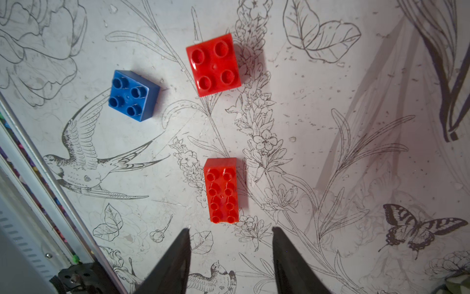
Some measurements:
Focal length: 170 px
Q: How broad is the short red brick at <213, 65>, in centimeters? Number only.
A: 3.1
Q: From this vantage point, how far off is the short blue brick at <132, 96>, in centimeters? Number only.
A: 13.9
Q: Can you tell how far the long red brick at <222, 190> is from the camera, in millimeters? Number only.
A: 168
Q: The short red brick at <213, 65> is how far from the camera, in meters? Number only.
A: 0.114
